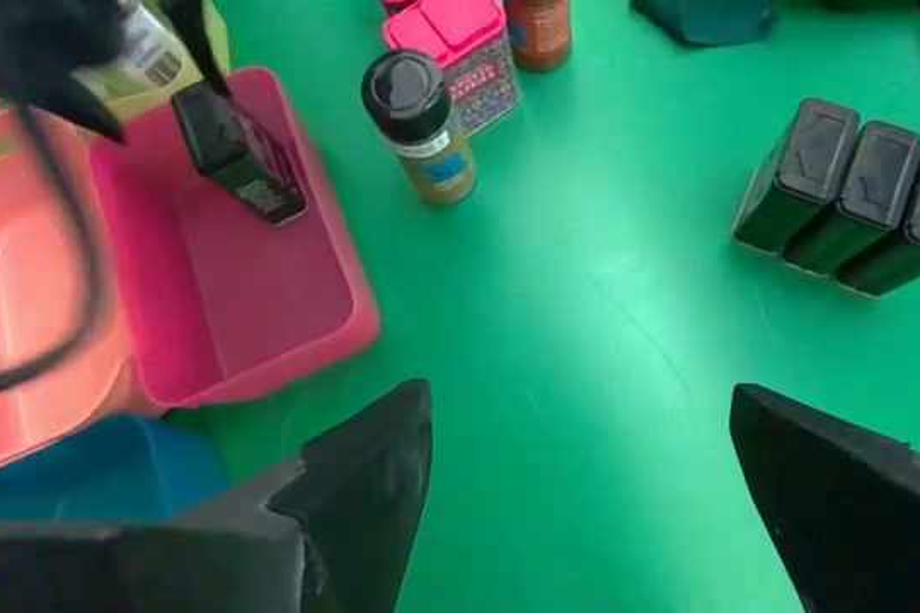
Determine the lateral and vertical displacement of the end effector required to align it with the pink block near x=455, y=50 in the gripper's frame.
Left 5.6 cm, then up 8.5 cm.
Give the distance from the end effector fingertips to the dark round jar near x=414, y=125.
22.3 cm.
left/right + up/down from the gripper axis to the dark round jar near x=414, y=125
Left 7.3 cm, then up 4.5 cm.
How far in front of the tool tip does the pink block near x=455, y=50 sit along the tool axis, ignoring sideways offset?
25.4 cm.
